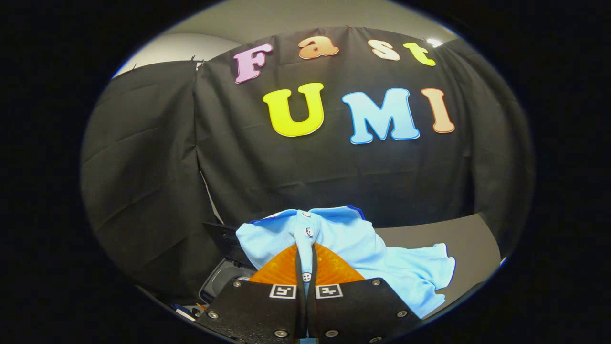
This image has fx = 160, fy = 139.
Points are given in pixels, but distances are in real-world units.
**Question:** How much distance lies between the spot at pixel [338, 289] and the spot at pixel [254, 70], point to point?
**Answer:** 104.7 cm

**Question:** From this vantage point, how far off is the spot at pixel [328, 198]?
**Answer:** 85.2 cm

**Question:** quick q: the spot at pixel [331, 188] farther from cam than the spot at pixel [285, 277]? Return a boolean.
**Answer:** True

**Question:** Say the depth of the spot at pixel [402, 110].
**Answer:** 59.6 cm

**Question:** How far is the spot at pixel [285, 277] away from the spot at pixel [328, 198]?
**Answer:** 78.1 cm

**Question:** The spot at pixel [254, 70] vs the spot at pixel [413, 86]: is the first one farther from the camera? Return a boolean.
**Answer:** True

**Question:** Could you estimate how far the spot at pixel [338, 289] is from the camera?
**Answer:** 6.2 cm

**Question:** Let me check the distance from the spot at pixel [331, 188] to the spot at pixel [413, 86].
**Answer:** 79.2 cm

